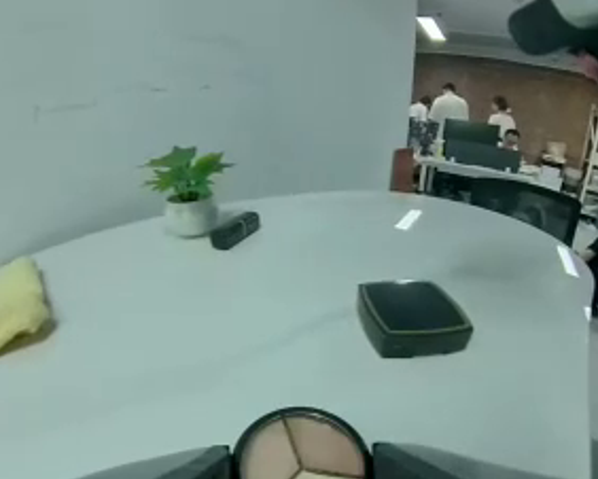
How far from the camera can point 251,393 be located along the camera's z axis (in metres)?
0.16

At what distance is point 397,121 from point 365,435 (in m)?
1.73

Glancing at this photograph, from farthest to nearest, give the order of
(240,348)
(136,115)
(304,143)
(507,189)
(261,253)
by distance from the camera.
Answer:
1. (507,189)
2. (304,143)
3. (136,115)
4. (261,253)
5. (240,348)

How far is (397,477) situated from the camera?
75 mm

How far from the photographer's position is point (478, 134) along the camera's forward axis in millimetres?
3299

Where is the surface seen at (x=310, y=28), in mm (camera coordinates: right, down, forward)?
(28, -566, 800)

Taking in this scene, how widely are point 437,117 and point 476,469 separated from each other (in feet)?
15.12

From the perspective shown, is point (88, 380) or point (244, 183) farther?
point (244, 183)

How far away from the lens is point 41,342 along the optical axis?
0.19 meters

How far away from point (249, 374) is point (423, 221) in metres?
0.36

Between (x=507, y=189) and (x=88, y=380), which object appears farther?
(x=507, y=189)

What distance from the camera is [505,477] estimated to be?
0.10 meters

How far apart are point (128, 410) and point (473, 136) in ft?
13.10

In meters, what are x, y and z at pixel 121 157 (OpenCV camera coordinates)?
(-0.258, -0.126, 0.442)

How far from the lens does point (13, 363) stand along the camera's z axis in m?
0.17

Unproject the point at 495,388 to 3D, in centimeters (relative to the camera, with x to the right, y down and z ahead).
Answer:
(11.7, 8.6, 15.7)

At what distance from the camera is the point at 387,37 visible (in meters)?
1.31

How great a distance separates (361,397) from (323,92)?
3.040 ft

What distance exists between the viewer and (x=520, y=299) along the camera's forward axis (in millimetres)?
252

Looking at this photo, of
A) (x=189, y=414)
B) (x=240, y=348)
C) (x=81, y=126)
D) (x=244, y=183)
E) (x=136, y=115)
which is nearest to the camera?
(x=189, y=414)

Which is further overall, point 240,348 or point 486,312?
point 486,312

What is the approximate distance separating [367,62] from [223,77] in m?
0.80

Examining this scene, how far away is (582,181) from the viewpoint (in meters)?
3.81
